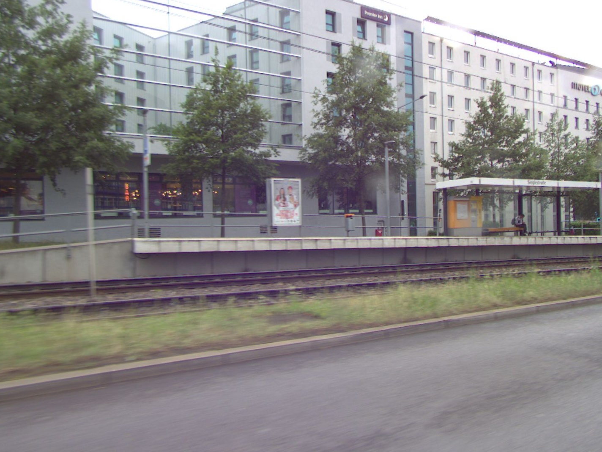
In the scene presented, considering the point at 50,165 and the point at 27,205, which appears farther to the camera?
the point at 27,205

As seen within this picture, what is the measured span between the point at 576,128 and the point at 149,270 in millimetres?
66988

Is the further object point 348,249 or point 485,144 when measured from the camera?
point 485,144

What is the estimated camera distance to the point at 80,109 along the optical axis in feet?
76.4

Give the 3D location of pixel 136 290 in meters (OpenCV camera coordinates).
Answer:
(-3.84, 1.45, 9.75)

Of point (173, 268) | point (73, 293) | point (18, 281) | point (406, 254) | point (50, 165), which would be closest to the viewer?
point (73, 293)

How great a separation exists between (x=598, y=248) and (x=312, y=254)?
19.7 m

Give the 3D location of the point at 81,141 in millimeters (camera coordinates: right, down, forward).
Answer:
(-11429, -4260, 21725)

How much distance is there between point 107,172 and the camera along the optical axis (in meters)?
32.2

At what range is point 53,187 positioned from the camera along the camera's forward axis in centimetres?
3035

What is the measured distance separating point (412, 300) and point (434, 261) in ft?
35.0

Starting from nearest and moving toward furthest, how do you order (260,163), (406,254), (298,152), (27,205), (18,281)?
(18,281)
(406,254)
(260,163)
(27,205)
(298,152)

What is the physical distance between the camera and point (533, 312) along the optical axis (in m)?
6.95

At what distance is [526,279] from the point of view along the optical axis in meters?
9.19

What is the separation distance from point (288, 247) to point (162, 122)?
2890 centimetres

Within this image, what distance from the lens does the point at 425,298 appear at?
7.08 m

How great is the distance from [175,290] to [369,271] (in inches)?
248

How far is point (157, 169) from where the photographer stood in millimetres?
33810

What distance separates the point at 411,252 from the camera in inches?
714

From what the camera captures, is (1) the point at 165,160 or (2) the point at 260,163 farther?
(1) the point at 165,160

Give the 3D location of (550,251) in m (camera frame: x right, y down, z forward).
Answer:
(13.64, 1.33, 22.70)

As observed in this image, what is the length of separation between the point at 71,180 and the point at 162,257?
22134 millimetres

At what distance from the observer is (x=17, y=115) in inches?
789
